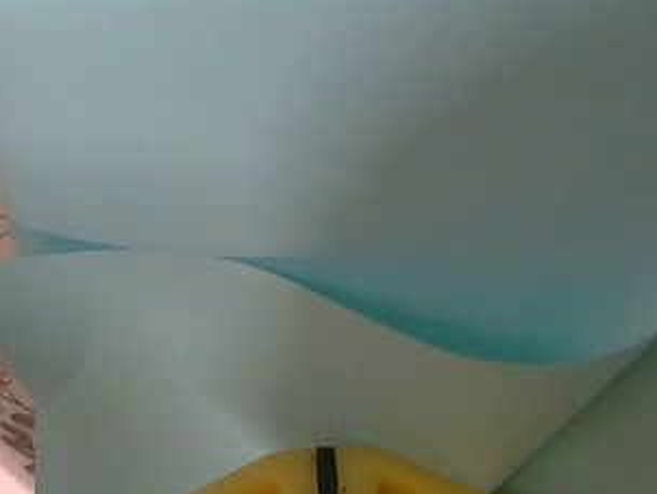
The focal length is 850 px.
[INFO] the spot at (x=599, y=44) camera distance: 6.1 centimetres
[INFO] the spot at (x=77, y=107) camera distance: 10.5 centimetres
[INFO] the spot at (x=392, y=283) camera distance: 8.5 centimetres
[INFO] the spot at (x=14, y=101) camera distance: 11.3 centimetres
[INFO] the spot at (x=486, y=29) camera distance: 6.7 centimetres
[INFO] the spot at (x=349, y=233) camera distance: 8.6 centimetres
